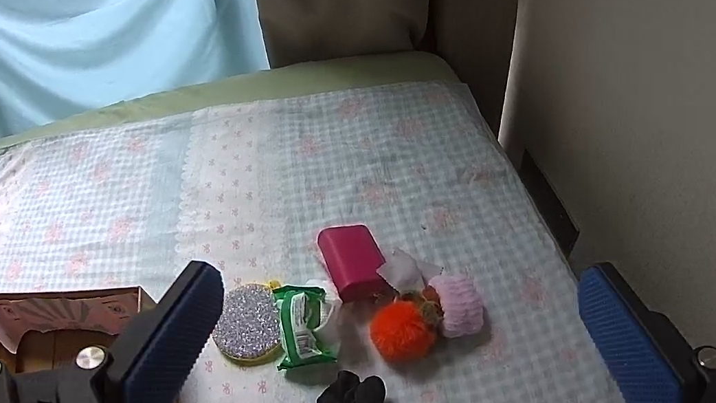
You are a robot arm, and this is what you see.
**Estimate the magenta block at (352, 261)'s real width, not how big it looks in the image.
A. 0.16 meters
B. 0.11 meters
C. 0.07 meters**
C

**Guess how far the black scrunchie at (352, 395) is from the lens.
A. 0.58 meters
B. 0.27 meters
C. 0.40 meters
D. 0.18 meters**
C

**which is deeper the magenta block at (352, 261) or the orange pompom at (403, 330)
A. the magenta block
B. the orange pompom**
A

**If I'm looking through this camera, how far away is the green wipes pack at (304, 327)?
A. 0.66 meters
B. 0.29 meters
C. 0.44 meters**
C

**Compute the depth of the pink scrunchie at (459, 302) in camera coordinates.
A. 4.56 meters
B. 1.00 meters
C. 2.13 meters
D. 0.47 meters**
D

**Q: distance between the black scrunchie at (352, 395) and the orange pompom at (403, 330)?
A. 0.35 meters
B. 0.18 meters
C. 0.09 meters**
C

